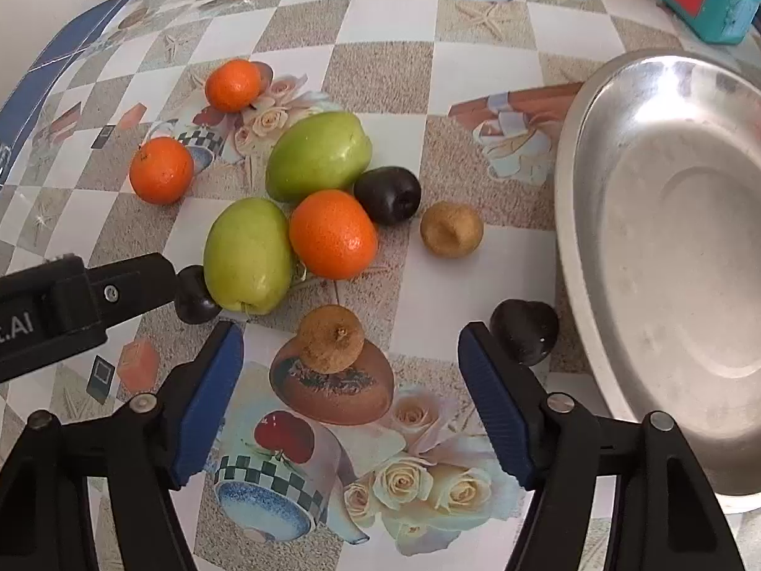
Suppose the plum is pushed on its left side, camera view. Does it slide toward the brown fruit at pixel 332,339? Answer: yes
To put the plum dead centre, is aiming the camera a bit more to the right the correct fix? Answer: no
